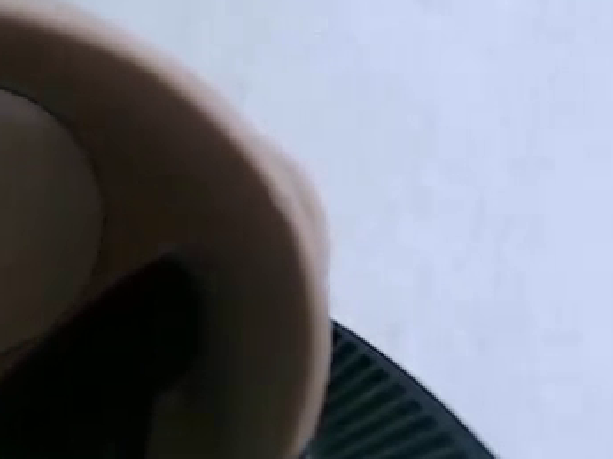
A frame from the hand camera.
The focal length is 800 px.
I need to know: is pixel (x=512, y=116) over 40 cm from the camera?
no
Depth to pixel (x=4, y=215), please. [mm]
~183 mm
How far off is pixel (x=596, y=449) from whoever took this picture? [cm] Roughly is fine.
~26 cm
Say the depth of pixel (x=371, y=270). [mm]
~242 mm
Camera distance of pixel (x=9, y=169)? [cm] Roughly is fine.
~18 cm
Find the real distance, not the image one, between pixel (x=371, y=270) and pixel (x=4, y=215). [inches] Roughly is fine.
~4 in
